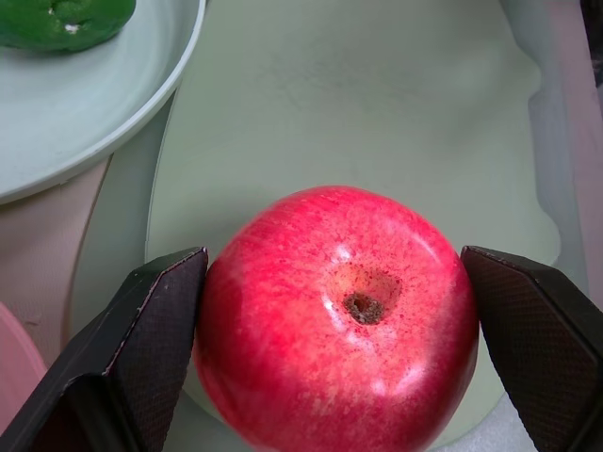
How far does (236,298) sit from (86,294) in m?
0.082

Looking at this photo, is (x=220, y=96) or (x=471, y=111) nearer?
(x=220, y=96)

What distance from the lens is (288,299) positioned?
7.6 centimetres

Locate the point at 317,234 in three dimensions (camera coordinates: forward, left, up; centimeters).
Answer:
(8.3, -0.4, -0.1)

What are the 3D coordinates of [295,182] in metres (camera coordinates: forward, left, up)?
(0.158, 0.003, 0.019)

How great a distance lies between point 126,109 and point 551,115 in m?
0.213

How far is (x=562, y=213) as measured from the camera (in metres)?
0.178

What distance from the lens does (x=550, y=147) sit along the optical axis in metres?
0.190

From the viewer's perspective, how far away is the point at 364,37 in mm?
193

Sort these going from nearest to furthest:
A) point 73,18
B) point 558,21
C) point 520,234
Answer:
1. point 73,18
2. point 520,234
3. point 558,21

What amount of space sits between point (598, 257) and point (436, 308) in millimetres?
148

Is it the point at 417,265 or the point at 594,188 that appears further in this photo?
the point at 594,188

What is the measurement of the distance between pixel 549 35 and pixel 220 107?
0.670 feet

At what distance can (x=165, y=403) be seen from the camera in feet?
0.237

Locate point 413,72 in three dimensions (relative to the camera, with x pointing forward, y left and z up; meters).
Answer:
(0.190, -0.058, 0.081)

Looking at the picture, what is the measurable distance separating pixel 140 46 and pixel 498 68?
18.4cm

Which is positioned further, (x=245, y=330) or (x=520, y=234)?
(x=520, y=234)

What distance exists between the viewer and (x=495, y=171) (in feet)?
0.584

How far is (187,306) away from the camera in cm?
8.4

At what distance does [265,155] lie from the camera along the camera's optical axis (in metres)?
0.159

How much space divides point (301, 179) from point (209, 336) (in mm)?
91

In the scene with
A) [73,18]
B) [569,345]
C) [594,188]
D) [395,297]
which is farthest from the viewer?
[594,188]

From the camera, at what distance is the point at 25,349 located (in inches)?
4.53
